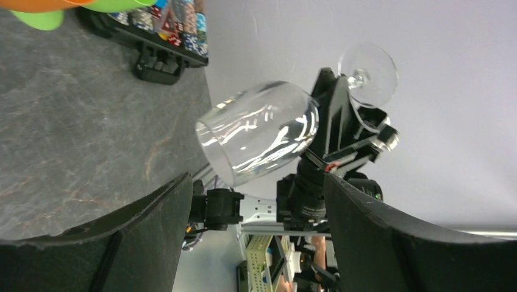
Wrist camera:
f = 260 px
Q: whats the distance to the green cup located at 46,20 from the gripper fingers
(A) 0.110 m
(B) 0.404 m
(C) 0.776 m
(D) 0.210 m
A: B
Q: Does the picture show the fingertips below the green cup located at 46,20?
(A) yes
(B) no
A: A
